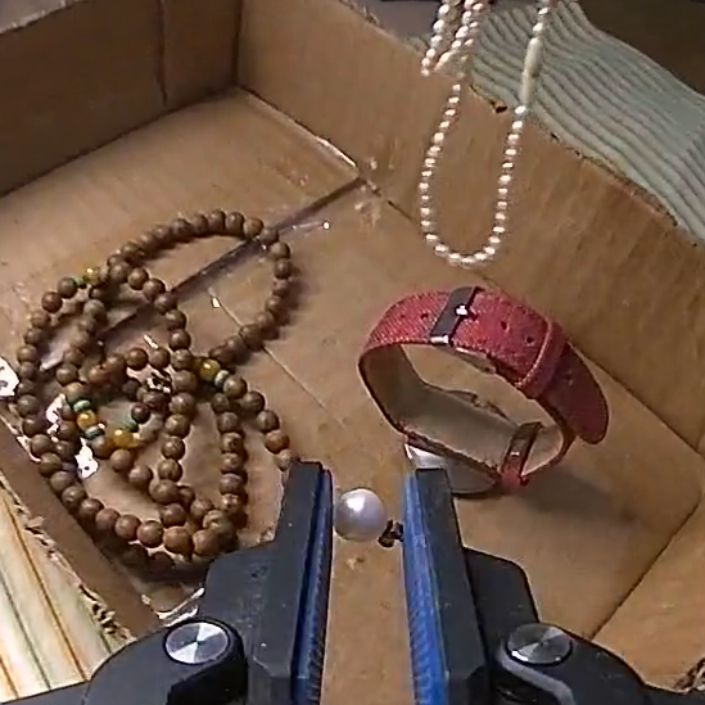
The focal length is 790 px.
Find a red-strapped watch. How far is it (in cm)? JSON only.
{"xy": [475, 321], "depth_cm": 18.2}
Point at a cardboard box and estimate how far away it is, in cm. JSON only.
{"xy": [34, 148], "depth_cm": 26.6}
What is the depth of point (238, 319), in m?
0.246
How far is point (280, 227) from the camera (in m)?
0.272
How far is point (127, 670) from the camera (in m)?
0.074
